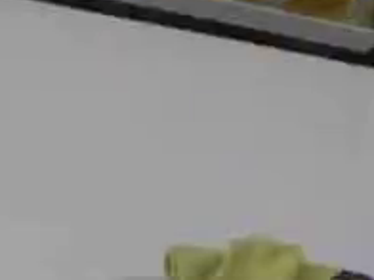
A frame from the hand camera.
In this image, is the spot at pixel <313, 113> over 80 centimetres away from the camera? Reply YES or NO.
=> NO
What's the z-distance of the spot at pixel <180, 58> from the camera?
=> Around 54.4 centimetres
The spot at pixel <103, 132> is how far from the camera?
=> Around 38.5 centimetres
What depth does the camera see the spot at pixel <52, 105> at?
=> Around 40.8 centimetres
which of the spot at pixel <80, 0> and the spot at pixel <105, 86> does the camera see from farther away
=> The spot at pixel <80, 0>
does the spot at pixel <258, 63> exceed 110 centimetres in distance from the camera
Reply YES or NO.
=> NO
